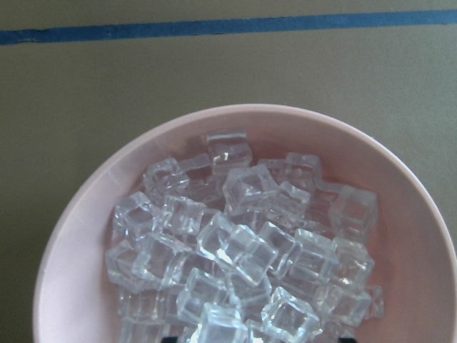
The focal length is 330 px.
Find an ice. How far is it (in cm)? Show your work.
Pixel: (229, 150)
Edges: (209, 156), (249, 147)
Size in pixels = sqrt((249 - 209)^2 + (156 - 147)^2) = 41 px
Real size ≈ 2.4 cm
Depth = focal length * real size / size in pixels = 330 * 2.4 / 41 = 19.3 cm
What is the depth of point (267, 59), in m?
0.241
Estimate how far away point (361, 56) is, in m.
0.246
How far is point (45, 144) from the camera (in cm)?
23.6
